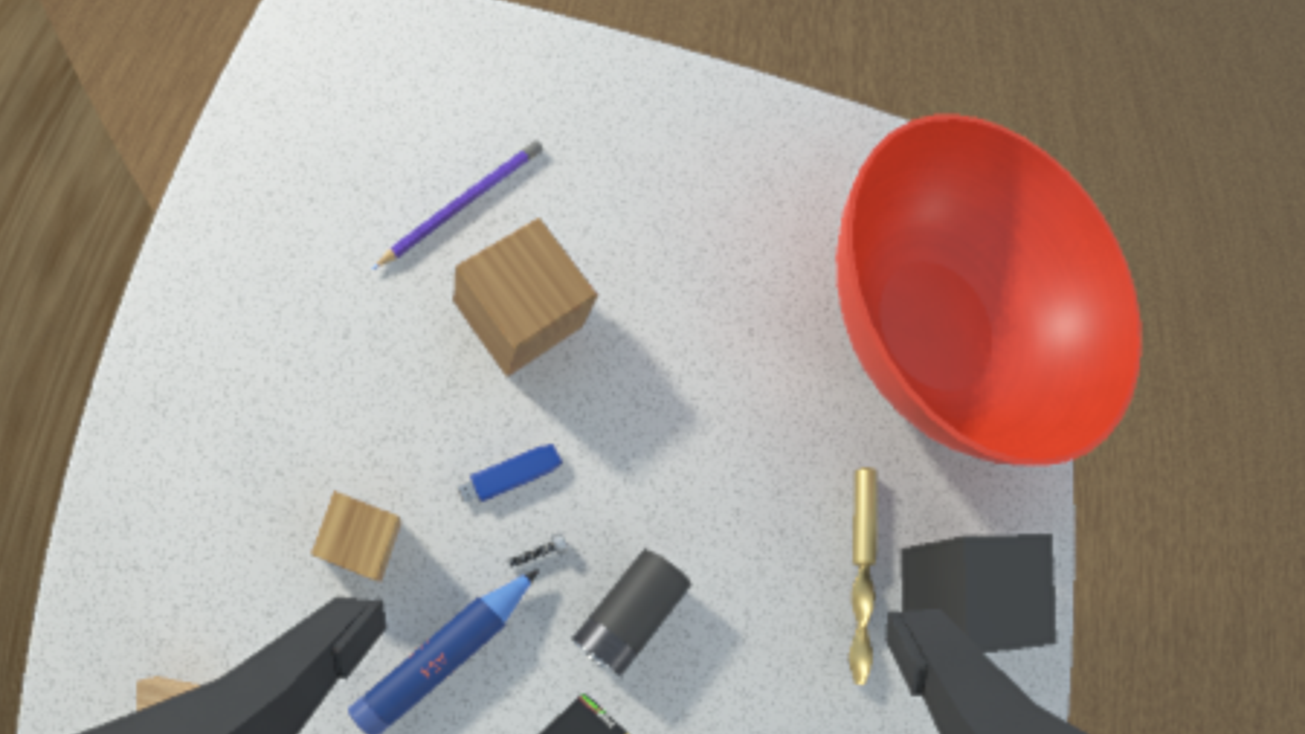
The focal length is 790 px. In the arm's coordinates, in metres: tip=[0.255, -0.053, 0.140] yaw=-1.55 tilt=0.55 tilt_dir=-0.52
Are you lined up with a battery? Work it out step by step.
Battery: at (633, 613)
Spot straight below the gripper: (515, 611)
Gap right in the image ≈ 0.045 m
Gap up in the image ≈ 0.001 m
Image right, in the arm's axes = (cos(yaw), sin(yaw)) = (cos(-1.55), sin(-1.55)) = (0.021, -1.000)
Image up, in the arm's axes = (-sin(yaw), cos(yaw)) = (1.000, 0.021)
Move = gap right × image right + gap up × image up = 0.045 × (0.021, -1.000) + 0.001 × (1.000, 0.021) = (0.002, -0.045) m
Target = tip + move = (0.255, -0.053) + (0.002, -0.045) = (0.257, -0.098) m
Distance to move = √(0.002² + (-0.045)²) = 0.045 m
Lined up (within 0.02 m)? 0.045 ≥ 0.02, so no
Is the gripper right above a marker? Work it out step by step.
Marker: at (436, 657)
Spot straight below the gripper: (515, 611)
Gap right in the image ≈ -0.032 m
Gap up in the image ≈ -0.020 m
Image right, in the arm's axes = (cos(yaw), sin(yaw)) = (cos(-1.55), sin(-1.55)) = (0.021, -1.000)
Image up, in the arm's axes = (-sin(yaw), cos(yaw)) = (1.000, 0.021)
Move = gap right × image right + gap up × image up = -0.032 × (0.021, -1.000) + (-0.020) × (1.000, 0.021) = (-0.021, 0.032) m
Target = tip + move = (0.255, -0.053) + (-0.021, 0.032) = (0.234, -0.021) m
Distance to move = √((-0.021)² + 0.032²) = 0.038 m
Lined up (within 0.02 m)? 0.038 ≥ 0.02, so no
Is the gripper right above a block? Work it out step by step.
Block: at (358, 535)
Spot straight below the gripper: (515, 611)
Gap right in the image ≈ -0.065 m
Gap up in the image ≈ 0.024 m
Image right, in the arm's axes = (cos(yaw), sin(yaw)) = (cos(-1.55), sin(-1.55)) = (0.021, -1.000)
Image up, in the arm's axes = (-sin(yaw), cos(yaw)) = (1.000, 0.021)
Move = gap right × image right + gap up × image up = -0.065 × (0.021, -1.000) + 0.024 × (1.000, 0.021) = (0.023, 0.066) m
Target = tip + move = (0.255, -0.053) + (0.023, 0.066) = (0.278, 0.013) m
Distance to move = √(0.023² + 0.066²) = 0.070 m
Lined up (within 0.02 m)? 0.070 ≥ 0.02, so no
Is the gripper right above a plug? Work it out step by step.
Plug: at (511, 474)
Spot straight below the gripper: (515, 611)
Gap right in the image ≈ -0.005 m
Gap up in the image ≈ 0.058 m
Image right, in the arm's axes = (cos(yaw), sin(yaw)) = (cos(-1.55), sin(-1.55)) = (0.021, -1.000)
Image up, in the arm's axes = (-sin(yaw), cos(yaw)) = (1.000, 0.021)
Move = gap right × image right + gap up × image up = -0.005 × (0.021, -1.000) + 0.058 × (1.000, 0.021) = (0.058, 0.006) m
Target = tip + move = (0.255, -0.053) + (0.058, 0.006) = (0.313, -0.047) m
Distance to move = √(0.058² + 0.006²) = 0.058 m
Lined up (within 0.02 m)? 0.058 ≥ 0.02, so no
